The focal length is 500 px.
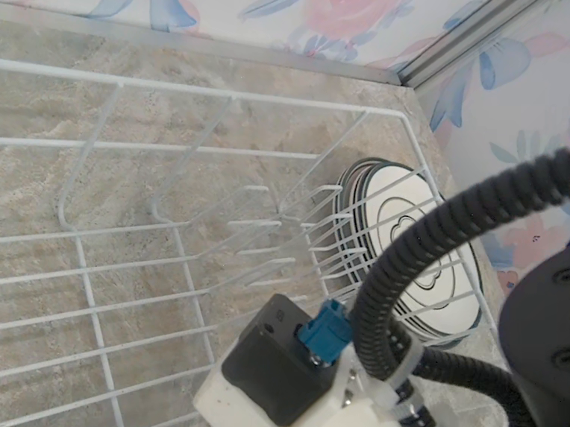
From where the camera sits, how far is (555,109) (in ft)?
2.504

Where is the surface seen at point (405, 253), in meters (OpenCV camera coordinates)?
(0.027, 0.010, 0.131)

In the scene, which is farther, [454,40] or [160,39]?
[454,40]

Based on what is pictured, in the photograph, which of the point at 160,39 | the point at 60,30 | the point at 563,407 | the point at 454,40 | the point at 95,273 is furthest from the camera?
the point at 454,40

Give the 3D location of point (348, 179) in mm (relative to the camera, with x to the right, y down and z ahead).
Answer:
(57, -30, 547)

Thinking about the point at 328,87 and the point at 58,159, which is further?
the point at 328,87

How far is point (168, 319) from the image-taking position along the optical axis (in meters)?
0.360

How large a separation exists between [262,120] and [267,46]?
13.6 centimetres

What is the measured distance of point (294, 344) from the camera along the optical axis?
174 millimetres

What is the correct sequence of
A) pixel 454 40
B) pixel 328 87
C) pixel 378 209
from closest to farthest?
pixel 378 209 → pixel 328 87 → pixel 454 40

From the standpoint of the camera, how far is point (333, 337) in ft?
0.563

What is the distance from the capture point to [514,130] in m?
0.792

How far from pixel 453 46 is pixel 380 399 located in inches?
28.70

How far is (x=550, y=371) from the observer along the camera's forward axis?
13.0cm

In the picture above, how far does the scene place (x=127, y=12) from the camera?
47.5 cm

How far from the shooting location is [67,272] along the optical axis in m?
0.314

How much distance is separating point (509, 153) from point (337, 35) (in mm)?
290

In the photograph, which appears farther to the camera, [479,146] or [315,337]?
[479,146]

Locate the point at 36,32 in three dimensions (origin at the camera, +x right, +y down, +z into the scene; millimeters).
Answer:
(-201, -139, 381)

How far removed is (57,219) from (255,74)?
11.81 inches

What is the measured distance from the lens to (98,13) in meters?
0.455

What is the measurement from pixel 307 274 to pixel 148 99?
0.692ft

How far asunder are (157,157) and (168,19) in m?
0.167
